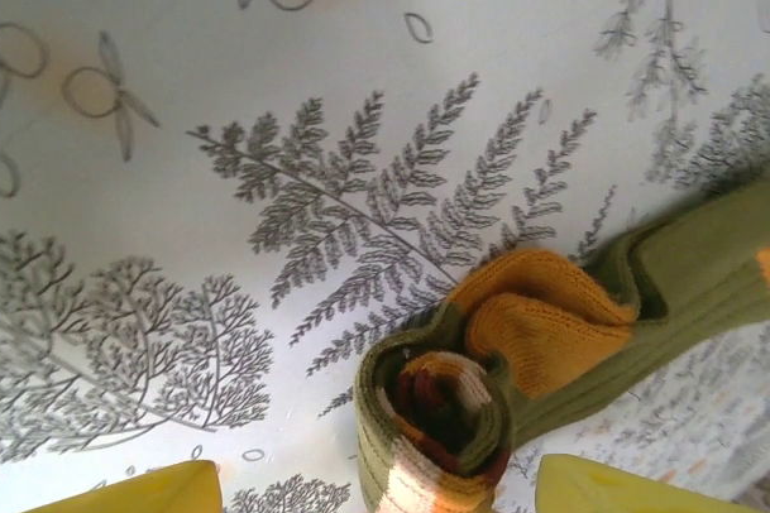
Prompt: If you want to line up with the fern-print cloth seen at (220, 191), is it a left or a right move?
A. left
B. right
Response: A.

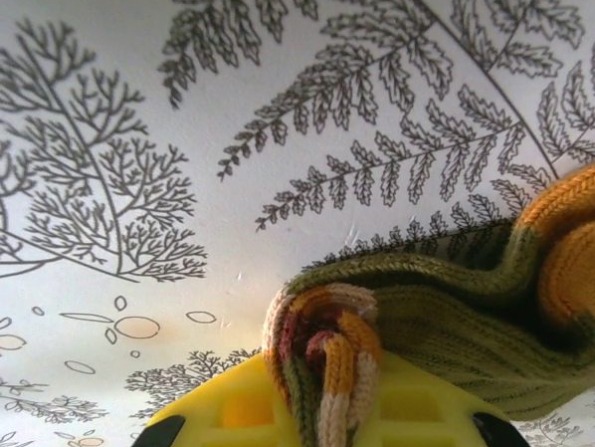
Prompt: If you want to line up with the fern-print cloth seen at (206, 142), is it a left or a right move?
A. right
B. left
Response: B.

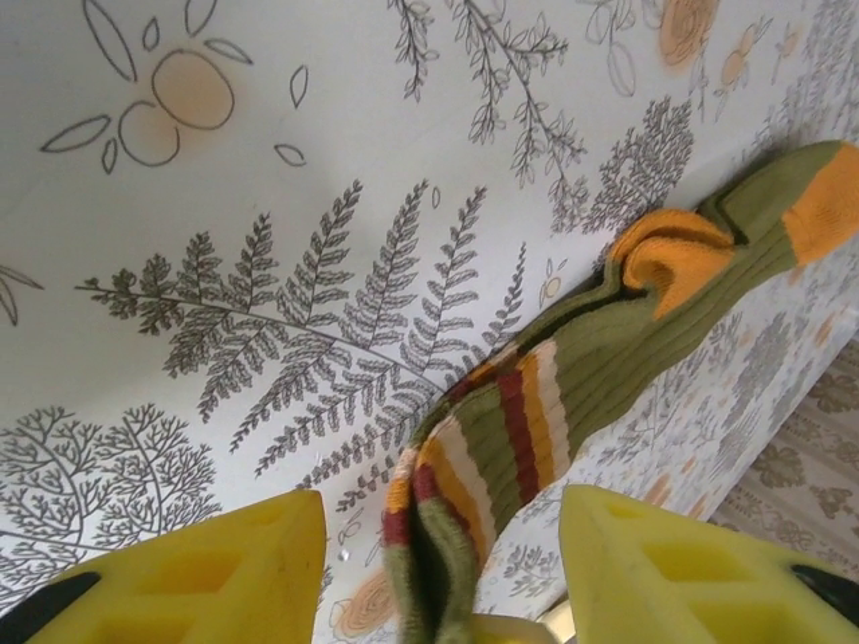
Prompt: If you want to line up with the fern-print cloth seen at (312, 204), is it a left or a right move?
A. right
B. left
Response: B.

